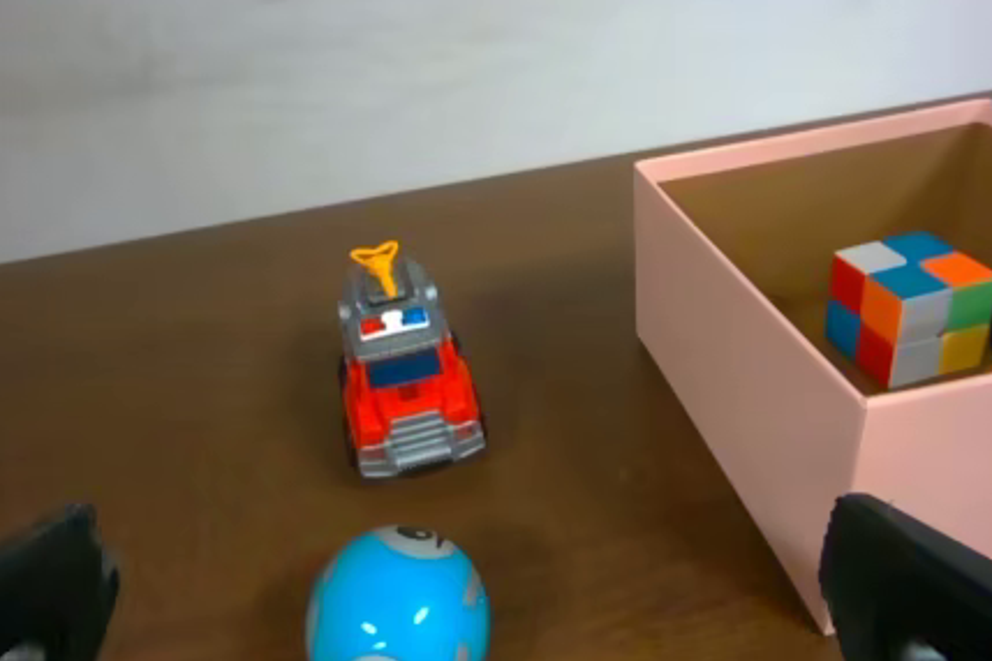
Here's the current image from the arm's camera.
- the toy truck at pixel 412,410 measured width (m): 0.057
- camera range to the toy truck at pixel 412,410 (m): 0.329
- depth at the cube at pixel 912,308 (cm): 33.0
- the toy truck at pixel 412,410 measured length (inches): 4.2
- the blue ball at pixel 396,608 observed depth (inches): 8.9
